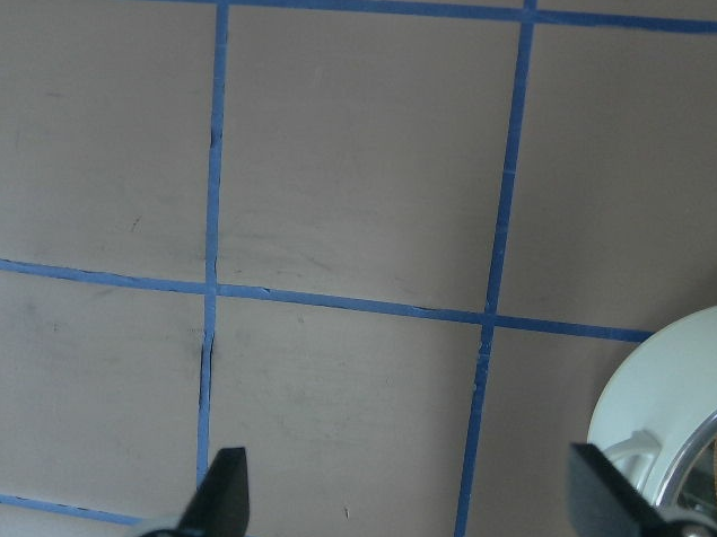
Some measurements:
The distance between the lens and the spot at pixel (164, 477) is 49 cm.
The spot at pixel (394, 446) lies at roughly 46 cm from the camera.
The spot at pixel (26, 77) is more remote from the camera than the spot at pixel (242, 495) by 31 cm.
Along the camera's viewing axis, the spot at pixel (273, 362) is 46 cm out.
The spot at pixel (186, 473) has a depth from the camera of 49 cm.
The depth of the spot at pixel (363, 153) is 42 cm.
